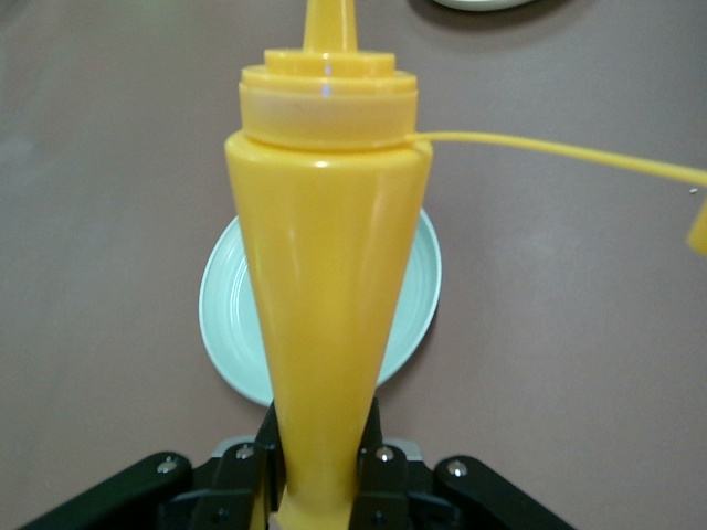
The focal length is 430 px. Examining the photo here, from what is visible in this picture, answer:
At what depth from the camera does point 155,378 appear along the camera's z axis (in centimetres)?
36.2

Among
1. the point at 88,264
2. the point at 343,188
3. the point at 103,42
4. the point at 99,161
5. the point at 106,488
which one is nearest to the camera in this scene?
the point at 343,188

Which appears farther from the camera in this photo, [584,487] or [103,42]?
[103,42]

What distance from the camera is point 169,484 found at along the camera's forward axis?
10.4 cm

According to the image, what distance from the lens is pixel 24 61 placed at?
25.98 inches

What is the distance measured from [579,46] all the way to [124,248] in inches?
18.80

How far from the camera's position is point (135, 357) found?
1.236ft

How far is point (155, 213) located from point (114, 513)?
39.9 centimetres

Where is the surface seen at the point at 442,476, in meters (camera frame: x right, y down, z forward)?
(0.022, 0.053, 0.107)

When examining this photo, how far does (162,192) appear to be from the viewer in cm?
45.4

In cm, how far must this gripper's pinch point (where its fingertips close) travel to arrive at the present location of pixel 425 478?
5.9

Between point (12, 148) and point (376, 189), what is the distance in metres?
0.692

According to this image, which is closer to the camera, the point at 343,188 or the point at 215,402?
the point at 343,188

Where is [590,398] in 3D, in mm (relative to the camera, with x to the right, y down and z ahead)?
(148, 83, 267)

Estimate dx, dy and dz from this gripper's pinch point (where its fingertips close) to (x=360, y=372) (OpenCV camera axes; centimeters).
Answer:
(1.2, -3.3, -5.7)

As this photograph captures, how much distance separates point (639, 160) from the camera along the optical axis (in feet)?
1.058

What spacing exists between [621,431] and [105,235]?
48.8 centimetres

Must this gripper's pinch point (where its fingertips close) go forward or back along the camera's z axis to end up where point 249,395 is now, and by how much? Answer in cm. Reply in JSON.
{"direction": "forward", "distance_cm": 13.9}

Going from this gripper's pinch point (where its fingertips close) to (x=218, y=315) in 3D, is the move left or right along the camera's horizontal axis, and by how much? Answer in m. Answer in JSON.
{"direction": "left", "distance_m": 0.102}

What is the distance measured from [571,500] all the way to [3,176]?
0.705 metres

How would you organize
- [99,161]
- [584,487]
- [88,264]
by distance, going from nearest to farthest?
[584,487] < [88,264] < [99,161]

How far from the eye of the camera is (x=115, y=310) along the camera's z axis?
405mm

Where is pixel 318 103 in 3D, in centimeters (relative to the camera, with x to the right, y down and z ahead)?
(-0.7, -2.9, 7.6)

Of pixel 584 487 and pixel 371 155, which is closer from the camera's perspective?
pixel 371 155

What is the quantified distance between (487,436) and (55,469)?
13.73 inches

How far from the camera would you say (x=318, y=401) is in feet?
0.348

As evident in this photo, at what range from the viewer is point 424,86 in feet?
1.357
